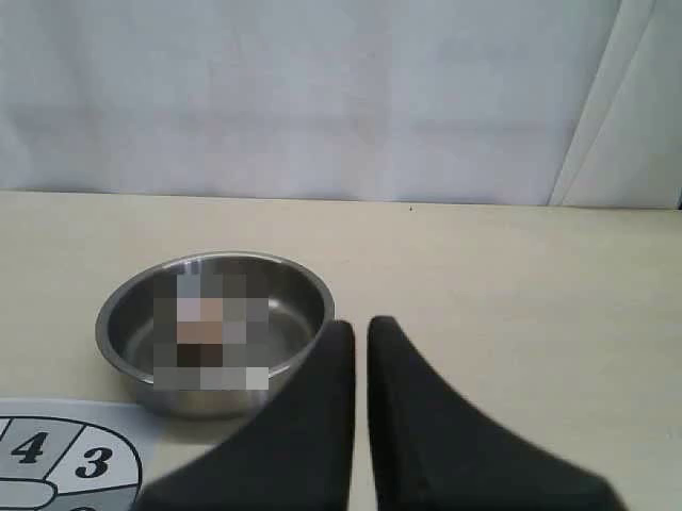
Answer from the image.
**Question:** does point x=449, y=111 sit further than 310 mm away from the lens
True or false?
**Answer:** True

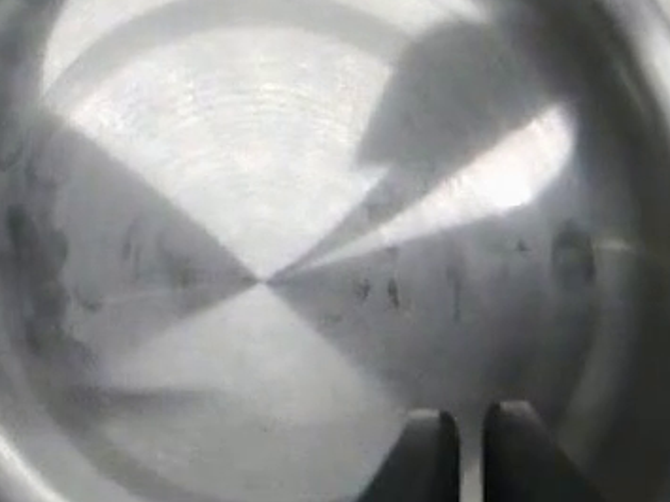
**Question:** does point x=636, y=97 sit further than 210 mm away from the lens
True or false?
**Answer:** False

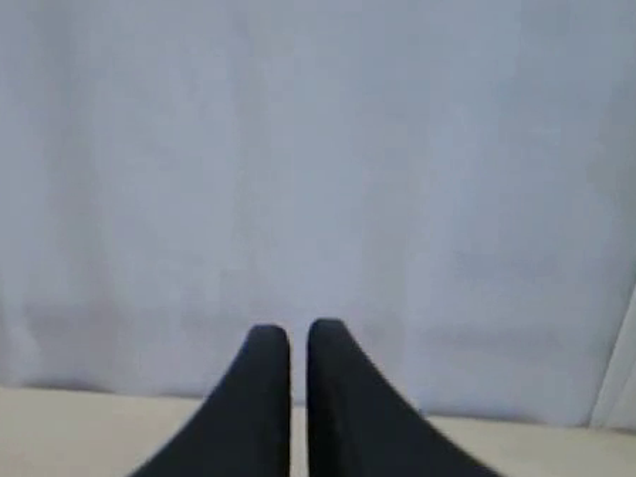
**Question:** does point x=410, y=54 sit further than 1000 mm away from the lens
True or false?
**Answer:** False

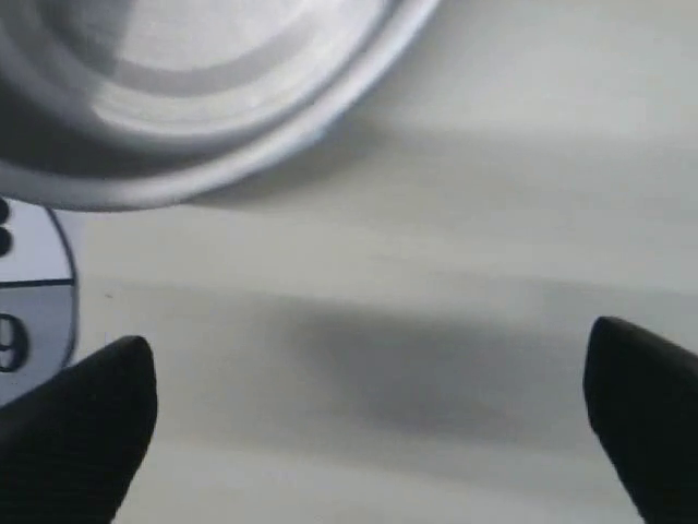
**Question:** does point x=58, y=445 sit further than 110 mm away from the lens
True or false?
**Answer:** False

